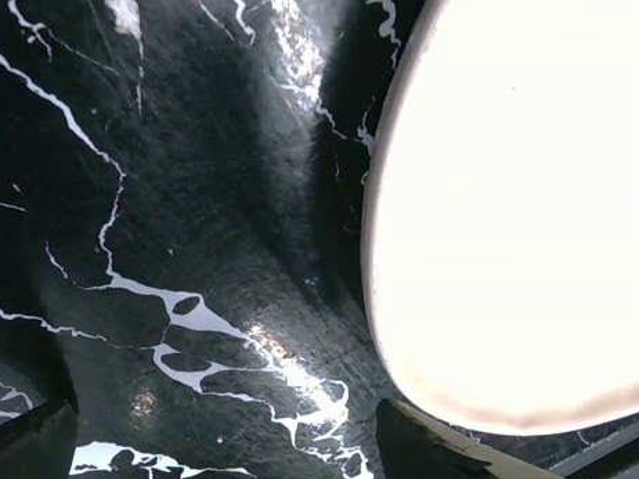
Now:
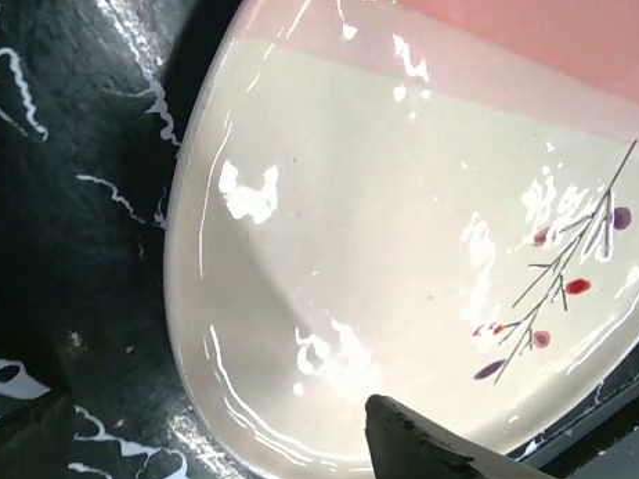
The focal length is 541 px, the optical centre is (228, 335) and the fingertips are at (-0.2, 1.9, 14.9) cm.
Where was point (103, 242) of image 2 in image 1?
[298, 163]
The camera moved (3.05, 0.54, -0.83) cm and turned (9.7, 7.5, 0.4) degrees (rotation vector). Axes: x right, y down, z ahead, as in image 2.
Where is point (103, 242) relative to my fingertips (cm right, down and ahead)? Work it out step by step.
In image 1: (298, 163)
Lens distortion: small
Without the rotation = (298, 163) rotated by (-9.7, -7.5, -0.4) degrees = (225, 260)
Shift in x = 225 - 103 = 122 px
Pixels from centre = 225 - 228 = -3 px
Depth = (focal length × move right - pixels from centre × move ahead) / shift = (541 × 3.05 - (-3) × (-0.83)) / 122 = (1650.05 - 2.49) / 122 = 1647.56 / 122 = 13.5 cm
Right of the camera = (x - centre x) × depth / focal length = (103 - 228) × 13.5 / 541 = -3.1 cm
Down from the camera = (y - centre y) × depth / focal length = (242 - 335) × 13.5 / 541 = -2.3 cm
Offset = (right, down, depth) - fingertips = (-3.1, -2.3, 13.5) - (-0.2, 1.9, 14.9) = (-2.9, -4.2, -1.4) cm
Would closing now pinch that exact spot? no
